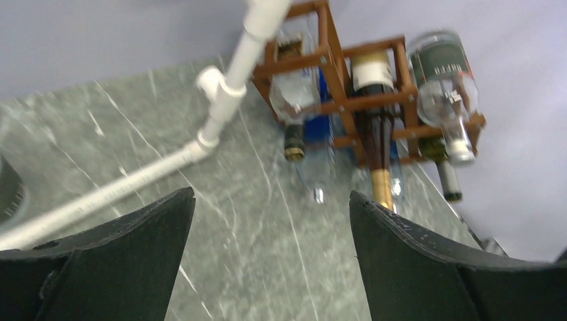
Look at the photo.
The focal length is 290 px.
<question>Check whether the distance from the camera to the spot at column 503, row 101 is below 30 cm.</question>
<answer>No</answer>
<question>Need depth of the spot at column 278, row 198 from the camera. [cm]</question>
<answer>52.2 cm</answer>
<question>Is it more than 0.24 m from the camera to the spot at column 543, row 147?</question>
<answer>Yes</answer>
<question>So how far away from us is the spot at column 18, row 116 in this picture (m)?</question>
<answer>0.403 m</answer>
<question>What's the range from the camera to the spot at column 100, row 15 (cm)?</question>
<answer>39.3 cm</answer>
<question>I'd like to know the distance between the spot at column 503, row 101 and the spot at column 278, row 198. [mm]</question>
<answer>524 mm</answer>
